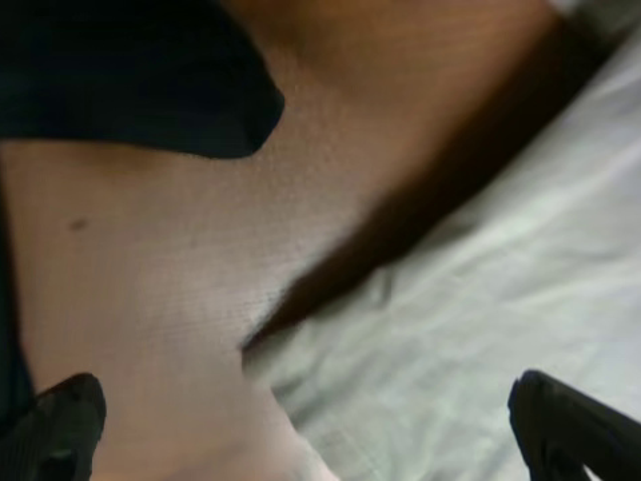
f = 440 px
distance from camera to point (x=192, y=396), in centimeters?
19.9 cm

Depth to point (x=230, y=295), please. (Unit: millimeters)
188 mm

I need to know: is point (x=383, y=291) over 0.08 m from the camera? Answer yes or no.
Yes

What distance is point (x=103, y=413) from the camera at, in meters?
0.097 m

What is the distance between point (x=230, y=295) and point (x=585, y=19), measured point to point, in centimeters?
18.9 cm

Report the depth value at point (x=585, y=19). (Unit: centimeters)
18.0 cm

